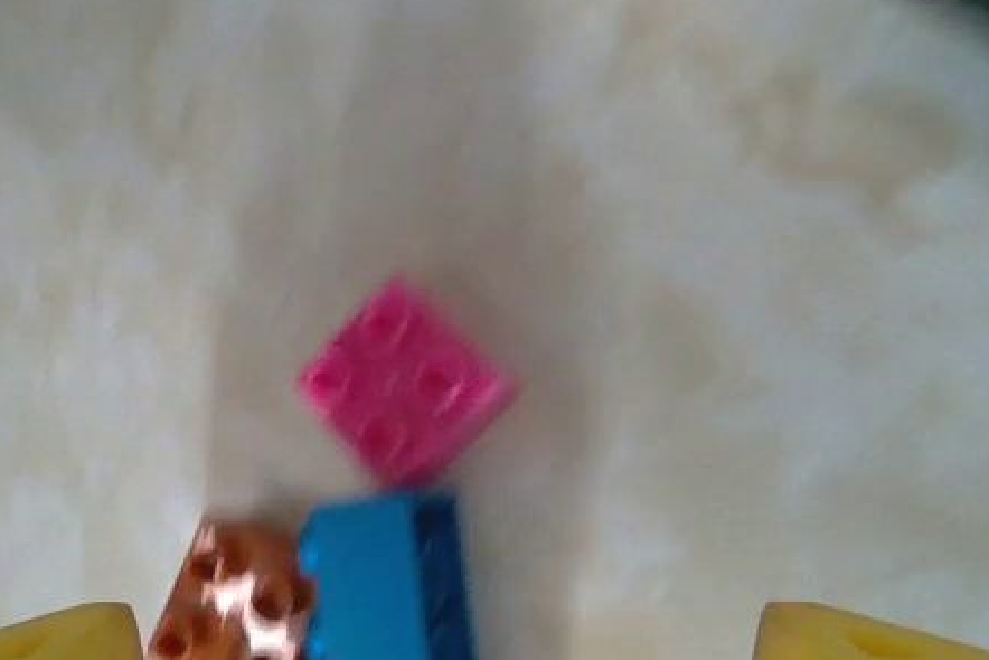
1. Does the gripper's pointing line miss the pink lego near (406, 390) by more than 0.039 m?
No.
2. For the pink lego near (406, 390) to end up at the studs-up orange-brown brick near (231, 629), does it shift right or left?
Left.
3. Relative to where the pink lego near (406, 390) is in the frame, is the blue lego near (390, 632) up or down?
Down.
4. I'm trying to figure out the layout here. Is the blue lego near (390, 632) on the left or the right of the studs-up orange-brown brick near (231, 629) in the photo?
Right.
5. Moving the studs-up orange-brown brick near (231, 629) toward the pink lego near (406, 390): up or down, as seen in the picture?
Up.
